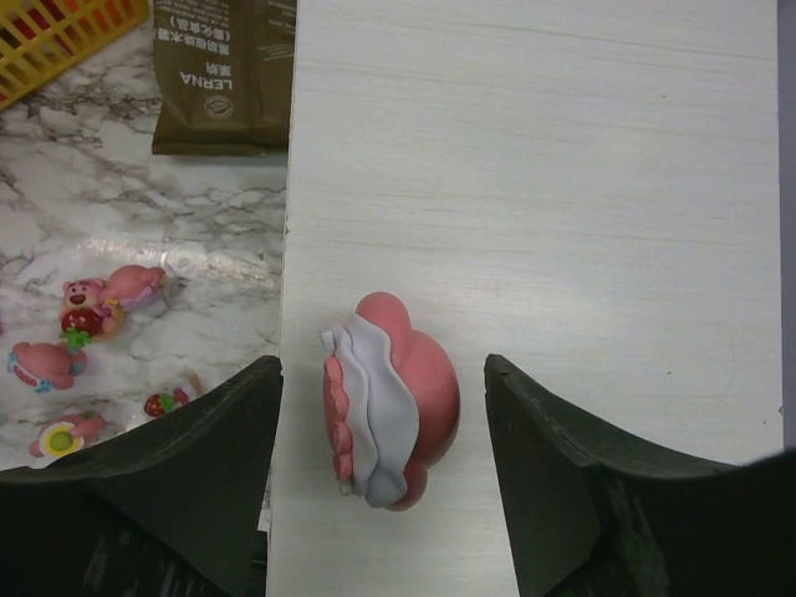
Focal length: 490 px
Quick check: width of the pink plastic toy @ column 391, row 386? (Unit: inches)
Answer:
approx. 1.4 in
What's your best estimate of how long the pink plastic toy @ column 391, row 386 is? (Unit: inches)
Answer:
approx. 2.2 in
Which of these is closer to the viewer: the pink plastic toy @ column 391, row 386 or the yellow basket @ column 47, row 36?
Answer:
the pink plastic toy
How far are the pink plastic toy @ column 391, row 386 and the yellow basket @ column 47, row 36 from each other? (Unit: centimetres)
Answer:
approx. 51.9 cm
